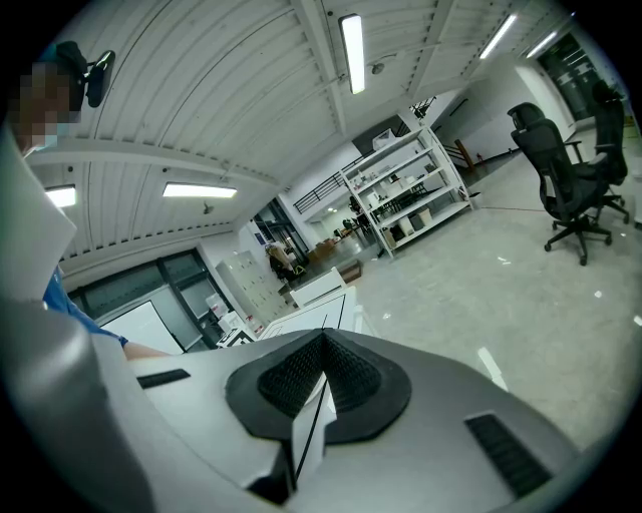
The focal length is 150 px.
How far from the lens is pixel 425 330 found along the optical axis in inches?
38.12

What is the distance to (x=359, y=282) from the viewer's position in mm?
2558

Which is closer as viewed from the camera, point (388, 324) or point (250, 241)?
point (388, 324)

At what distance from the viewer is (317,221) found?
4704 millimetres

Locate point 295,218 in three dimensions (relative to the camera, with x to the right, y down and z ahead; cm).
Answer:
(-88.3, -114.1, 460.9)

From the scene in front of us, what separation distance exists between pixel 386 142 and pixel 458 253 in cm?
219.6

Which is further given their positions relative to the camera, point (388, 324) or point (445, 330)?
point (388, 324)

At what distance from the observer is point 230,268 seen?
107.02 inches

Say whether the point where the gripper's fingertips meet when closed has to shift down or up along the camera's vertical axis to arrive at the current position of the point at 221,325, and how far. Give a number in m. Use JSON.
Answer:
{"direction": "down", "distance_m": 1.125}

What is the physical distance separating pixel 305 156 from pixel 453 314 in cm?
345.6

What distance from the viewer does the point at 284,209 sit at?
4.552 meters

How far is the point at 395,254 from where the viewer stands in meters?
2.605

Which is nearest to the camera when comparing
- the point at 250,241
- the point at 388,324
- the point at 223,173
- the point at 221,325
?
the point at 388,324

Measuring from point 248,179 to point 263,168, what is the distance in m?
0.432

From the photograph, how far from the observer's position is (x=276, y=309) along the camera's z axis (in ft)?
10.489

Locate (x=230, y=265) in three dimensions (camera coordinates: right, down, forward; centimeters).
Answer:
(-186.8, 19.2, 274.9)

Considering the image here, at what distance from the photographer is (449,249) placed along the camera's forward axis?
164.0 cm

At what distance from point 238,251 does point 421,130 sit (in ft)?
15.830

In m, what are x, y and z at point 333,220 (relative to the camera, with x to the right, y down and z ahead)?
(0.303, -1.068, 4.605)

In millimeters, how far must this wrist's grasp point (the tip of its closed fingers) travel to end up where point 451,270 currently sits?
1829

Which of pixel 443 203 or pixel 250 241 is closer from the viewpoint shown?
pixel 443 203

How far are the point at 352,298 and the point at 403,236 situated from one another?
248.5 centimetres

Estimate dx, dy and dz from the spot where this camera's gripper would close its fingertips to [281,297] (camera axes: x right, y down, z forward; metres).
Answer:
(-1.023, 0.963, 3.437)

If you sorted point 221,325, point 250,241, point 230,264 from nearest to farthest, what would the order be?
point 221,325 < point 230,264 < point 250,241

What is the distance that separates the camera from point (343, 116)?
2017mm

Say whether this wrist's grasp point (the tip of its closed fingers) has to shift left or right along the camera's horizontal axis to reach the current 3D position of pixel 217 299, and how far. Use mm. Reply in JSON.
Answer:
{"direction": "left", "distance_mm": 1828}

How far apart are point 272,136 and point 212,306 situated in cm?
289.1
